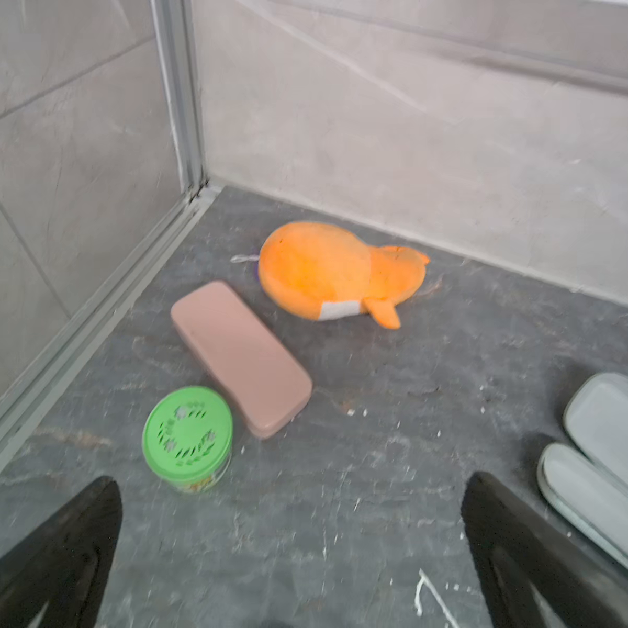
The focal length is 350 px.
(1) Nudging the orange plush whale sideways with fingers on its right side in the camera's view: away from the gripper or toward the gripper?
Solution: toward the gripper
(2) The green-lidded tub at [187, 435] never gets reached by a sideways scan starting at the image centre if the scan goes which way, right or left?
Solution: right
(3) Would you agree or disagree with calling it a mistake to say the orange plush whale is left of the gripper from the camera's view?
Solution: agree
